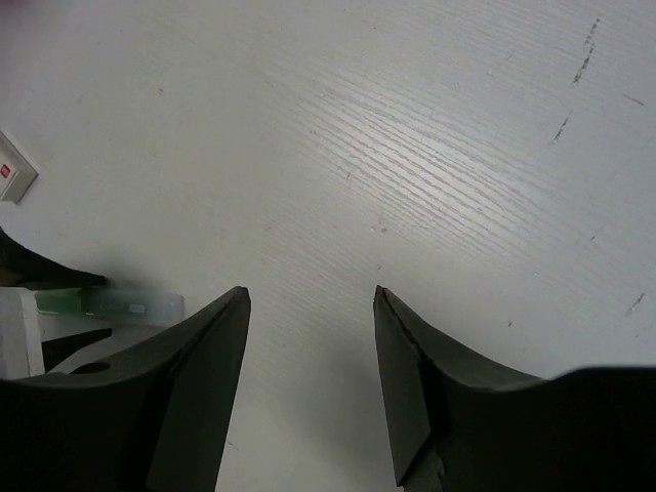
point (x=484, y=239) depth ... 0.24 m
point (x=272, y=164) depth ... 0.27 m
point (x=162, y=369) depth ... 0.07 m
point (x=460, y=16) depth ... 0.24 m
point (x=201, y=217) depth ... 0.28 m
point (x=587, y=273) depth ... 0.22 m
